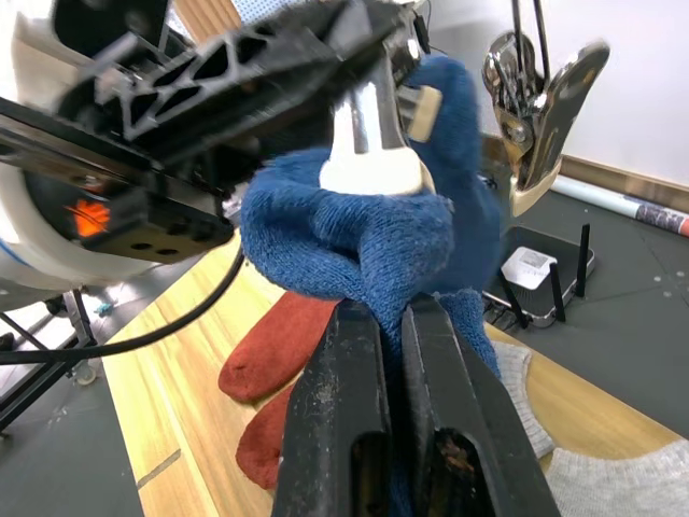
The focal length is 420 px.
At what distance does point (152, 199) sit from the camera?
112 millimetres

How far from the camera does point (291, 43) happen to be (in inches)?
3.83

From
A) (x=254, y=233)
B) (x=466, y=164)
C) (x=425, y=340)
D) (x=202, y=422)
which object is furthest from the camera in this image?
(x=202, y=422)

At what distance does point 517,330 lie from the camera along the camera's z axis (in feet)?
3.172

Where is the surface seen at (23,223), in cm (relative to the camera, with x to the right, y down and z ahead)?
(-10.1, -1.0, 13.0)

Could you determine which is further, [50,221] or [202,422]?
[202,422]

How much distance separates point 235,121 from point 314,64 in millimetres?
25

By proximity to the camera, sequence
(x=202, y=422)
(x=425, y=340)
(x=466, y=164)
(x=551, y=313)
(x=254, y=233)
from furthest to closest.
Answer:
(x=551, y=313)
(x=202, y=422)
(x=466, y=164)
(x=254, y=233)
(x=425, y=340)

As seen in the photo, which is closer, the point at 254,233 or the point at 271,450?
the point at 254,233

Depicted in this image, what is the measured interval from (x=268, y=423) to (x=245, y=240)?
27.4 centimetres

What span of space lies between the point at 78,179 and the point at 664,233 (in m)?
1.192

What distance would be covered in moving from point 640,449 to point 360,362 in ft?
0.842

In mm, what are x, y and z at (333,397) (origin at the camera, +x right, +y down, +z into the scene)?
(-2, 21, 63)

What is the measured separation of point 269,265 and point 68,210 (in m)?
0.077

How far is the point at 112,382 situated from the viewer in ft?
1.538

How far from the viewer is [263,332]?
16.23 inches

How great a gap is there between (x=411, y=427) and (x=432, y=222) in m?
0.040

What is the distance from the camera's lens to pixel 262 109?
0.337 ft

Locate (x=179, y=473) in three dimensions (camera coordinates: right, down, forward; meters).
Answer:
(-0.144, 0.189, 0.359)

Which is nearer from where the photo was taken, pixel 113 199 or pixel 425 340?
pixel 425 340

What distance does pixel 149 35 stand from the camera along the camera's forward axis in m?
0.139

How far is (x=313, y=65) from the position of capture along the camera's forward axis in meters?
0.096

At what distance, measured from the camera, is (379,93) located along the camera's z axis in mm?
99
